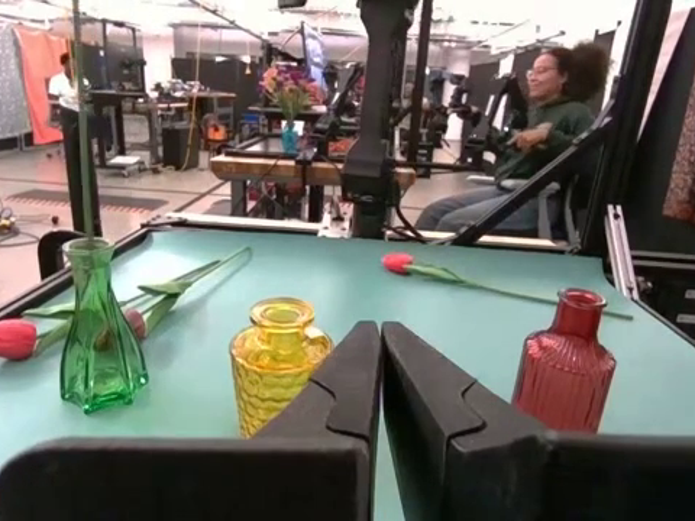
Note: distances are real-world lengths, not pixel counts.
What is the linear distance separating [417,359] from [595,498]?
0.047 metres

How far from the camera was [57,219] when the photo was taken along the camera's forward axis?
3.749 metres

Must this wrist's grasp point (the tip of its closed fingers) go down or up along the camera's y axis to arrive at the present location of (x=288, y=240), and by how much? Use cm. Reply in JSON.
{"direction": "up", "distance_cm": 5.3}

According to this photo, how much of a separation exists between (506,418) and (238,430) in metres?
0.327

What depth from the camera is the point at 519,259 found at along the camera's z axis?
76.0 centimetres

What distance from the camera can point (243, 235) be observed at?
808 millimetres

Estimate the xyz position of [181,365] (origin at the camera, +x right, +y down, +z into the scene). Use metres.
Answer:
(-0.154, 0.097, 0.430)

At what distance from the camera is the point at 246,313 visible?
1.757 ft

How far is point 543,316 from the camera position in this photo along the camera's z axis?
57.6 centimetres

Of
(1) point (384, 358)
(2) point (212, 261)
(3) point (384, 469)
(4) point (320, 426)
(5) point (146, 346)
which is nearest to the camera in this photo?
(4) point (320, 426)

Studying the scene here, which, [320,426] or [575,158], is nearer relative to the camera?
[320,426]

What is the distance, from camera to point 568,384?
307mm

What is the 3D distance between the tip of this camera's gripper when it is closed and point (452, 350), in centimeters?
39.6

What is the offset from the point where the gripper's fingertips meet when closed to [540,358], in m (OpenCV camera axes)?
(0.121, 0.045, 0.204)

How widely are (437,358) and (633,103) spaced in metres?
0.772

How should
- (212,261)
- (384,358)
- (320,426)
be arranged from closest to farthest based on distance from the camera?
(320,426) < (384,358) < (212,261)

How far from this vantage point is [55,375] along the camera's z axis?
1.318ft

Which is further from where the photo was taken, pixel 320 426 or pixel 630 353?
pixel 630 353

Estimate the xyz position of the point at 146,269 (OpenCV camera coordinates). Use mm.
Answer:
(-276, 13, 638)

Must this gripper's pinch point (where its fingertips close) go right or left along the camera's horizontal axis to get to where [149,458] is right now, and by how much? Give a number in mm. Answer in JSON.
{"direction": "left", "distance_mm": 23}

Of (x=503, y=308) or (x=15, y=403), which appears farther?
(x=503, y=308)

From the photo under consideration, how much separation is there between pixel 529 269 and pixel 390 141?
0.290 m

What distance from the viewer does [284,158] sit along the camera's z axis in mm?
1837

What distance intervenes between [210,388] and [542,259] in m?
0.578

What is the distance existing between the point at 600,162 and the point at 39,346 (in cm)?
78.3

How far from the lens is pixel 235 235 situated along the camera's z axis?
80.7cm

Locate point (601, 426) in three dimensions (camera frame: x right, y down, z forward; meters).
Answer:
(0.209, 0.136, 0.384)
